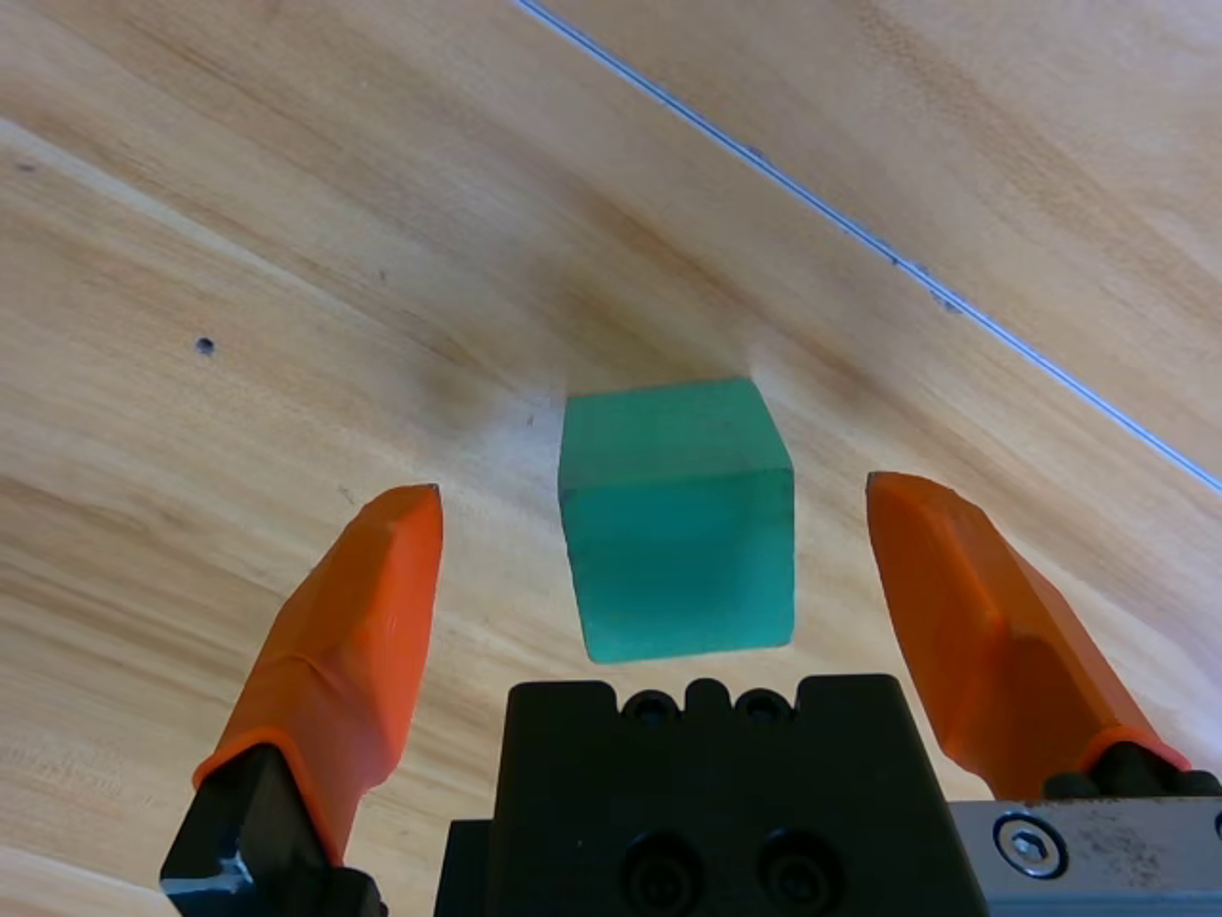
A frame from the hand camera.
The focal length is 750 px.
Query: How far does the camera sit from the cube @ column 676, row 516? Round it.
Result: 0.13 meters.
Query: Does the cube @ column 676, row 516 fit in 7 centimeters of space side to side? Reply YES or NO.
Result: YES.
